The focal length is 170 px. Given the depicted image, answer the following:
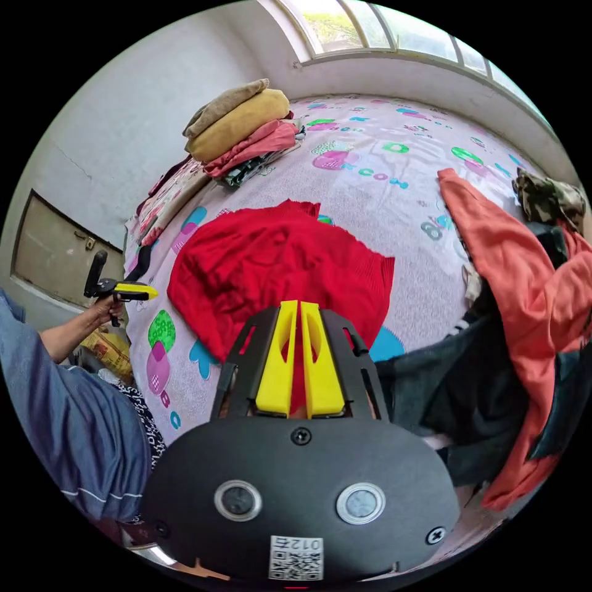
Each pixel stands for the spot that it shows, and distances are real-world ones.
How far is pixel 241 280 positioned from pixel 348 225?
0.300 m

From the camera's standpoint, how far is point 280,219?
1.415ft

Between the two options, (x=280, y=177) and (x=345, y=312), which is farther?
(x=280, y=177)

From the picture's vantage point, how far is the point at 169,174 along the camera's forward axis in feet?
4.173

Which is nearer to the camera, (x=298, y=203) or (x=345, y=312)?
(x=345, y=312)

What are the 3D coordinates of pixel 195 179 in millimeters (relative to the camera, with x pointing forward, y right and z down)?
(841, -666, -790)

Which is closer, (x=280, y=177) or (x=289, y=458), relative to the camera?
(x=289, y=458)

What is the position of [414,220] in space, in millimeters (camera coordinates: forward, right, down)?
(358, 301, -209)

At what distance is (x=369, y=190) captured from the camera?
1.410ft

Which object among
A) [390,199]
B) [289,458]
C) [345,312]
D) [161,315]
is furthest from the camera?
[161,315]

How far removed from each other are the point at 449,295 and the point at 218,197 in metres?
0.936

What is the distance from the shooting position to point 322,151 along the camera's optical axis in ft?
1.884

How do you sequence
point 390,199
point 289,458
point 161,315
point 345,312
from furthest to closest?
1. point 161,315
2. point 390,199
3. point 345,312
4. point 289,458

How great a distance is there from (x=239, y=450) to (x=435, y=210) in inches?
22.86

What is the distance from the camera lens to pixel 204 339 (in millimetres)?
406

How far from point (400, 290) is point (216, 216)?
2.324 ft

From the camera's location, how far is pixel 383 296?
0.985 feet

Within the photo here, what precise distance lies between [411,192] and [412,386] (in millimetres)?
509

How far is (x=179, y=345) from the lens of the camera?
0.459m

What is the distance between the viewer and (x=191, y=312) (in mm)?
447

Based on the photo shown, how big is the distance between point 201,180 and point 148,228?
47.4cm

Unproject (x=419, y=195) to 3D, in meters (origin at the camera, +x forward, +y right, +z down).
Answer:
(0.374, 0.355, -0.309)

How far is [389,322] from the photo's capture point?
12.17 inches
